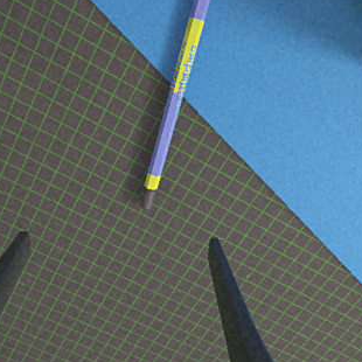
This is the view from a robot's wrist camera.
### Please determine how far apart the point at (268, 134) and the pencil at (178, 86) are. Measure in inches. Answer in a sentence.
The vector from the point at (268, 134) to the pencil at (178, 86) has a length of 2.5 inches.

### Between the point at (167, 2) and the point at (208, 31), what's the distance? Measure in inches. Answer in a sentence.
As the crow flies, the point at (167, 2) to the point at (208, 31) is 1.0 inches.

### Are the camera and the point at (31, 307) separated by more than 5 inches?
Yes

